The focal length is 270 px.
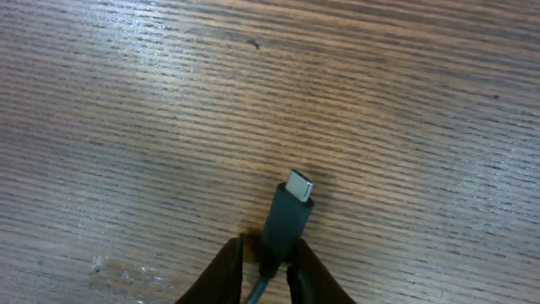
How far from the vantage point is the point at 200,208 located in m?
0.095

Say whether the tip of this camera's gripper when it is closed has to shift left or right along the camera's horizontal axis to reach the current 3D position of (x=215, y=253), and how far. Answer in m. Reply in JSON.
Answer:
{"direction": "left", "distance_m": 0.019}

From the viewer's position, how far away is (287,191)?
85 millimetres

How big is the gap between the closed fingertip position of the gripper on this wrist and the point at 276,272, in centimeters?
0.9

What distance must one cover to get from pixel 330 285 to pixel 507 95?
0.074 meters

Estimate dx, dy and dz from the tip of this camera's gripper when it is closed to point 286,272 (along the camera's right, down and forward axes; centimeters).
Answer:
(0.7, 0.9, 0.3)

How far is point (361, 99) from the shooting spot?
8.2 centimetres

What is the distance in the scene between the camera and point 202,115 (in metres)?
0.087

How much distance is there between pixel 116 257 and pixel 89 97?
0.060 metres

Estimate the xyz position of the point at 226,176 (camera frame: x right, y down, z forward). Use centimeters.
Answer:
(-1.4, 0.8, 9.2)

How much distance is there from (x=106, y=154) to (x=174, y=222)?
0.108 ft

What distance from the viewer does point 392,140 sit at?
0.084 m

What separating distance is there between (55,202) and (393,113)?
0.121 m

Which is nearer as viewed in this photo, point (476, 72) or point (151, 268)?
point (476, 72)

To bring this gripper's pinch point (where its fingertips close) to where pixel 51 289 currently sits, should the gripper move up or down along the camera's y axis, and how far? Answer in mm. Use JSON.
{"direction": "down", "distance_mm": 21}

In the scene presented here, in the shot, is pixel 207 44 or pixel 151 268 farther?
pixel 151 268

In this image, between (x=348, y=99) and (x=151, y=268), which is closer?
(x=348, y=99)

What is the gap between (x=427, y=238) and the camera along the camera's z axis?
91 millimetres

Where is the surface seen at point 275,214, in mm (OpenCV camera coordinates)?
(3, 20, 86)

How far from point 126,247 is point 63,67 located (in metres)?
0.066

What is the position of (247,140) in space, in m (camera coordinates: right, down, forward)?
(-0.006, -0.003, 0.088)

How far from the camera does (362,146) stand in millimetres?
85

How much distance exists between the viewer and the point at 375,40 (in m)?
0.078

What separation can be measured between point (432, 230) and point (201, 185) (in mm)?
79

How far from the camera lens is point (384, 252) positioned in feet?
0.307
